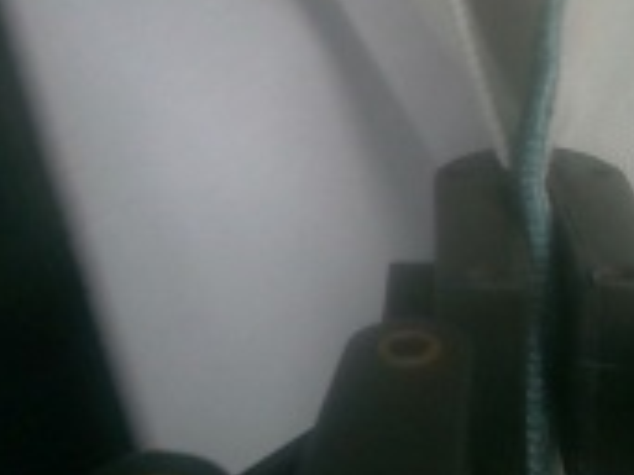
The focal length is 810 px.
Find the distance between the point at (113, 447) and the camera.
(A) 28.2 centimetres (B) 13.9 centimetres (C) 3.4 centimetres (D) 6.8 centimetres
(B) 13.9 centimetres
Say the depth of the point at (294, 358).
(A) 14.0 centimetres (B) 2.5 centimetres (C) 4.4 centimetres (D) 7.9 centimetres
(A) 14.0 centimetres
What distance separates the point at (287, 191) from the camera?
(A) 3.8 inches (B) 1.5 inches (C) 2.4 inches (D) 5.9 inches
(D) 5.9 inches
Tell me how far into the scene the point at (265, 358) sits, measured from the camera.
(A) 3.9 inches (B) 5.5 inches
(B) 5.5 inches
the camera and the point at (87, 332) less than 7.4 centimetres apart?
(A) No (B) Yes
(A) No
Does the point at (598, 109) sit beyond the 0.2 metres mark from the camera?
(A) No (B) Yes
(A) No
